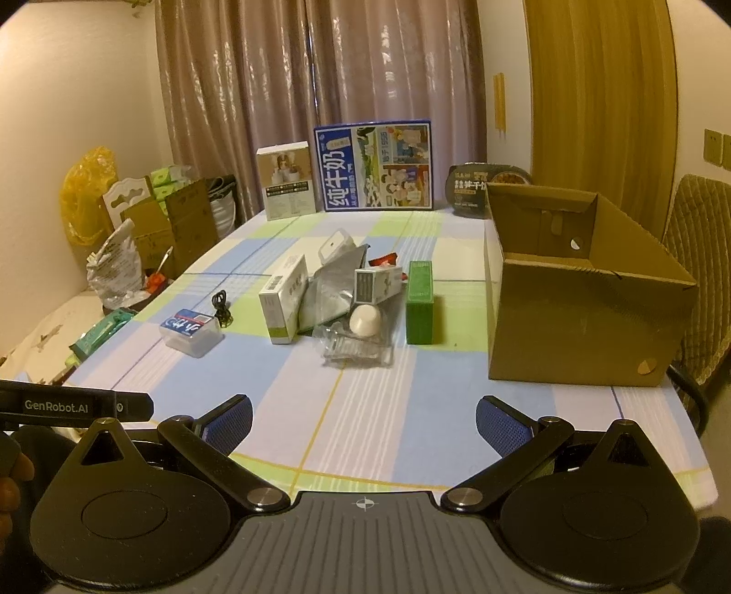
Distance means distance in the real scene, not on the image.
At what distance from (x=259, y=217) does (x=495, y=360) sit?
2.525 feet

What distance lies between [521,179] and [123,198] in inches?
65.81

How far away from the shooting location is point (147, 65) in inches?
55.35

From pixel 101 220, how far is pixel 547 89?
6.034 ft

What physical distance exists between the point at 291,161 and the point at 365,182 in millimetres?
193

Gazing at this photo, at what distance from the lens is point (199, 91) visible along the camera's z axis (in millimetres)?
1515

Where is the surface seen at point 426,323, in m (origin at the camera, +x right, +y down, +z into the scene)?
(0.069, 0.008, 0.374)

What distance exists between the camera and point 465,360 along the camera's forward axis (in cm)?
35.9

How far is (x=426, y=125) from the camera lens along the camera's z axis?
682 millimetres

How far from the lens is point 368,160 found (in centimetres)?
75.7

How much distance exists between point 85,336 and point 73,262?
0.940 meters

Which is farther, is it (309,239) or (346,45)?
(346,45)

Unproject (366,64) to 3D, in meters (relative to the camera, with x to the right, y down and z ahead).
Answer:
(0.011, -1.248, 1.363)

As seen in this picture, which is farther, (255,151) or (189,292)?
(255,151)

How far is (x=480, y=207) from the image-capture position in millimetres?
723

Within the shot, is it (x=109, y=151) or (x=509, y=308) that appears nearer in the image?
(x=509, y=308)

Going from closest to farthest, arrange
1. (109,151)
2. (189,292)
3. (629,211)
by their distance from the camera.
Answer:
(189,292), (629,211), (109,151)

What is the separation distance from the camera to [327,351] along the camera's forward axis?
0.379 metres

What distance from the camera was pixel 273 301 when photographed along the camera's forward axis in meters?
0.380

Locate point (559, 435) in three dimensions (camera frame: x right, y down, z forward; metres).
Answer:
(0.051, 0.031, 0.075)

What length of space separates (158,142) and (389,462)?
232.4cm

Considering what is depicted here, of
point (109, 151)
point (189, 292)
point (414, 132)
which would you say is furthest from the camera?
point (109, 151)

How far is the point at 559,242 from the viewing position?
53.1cm
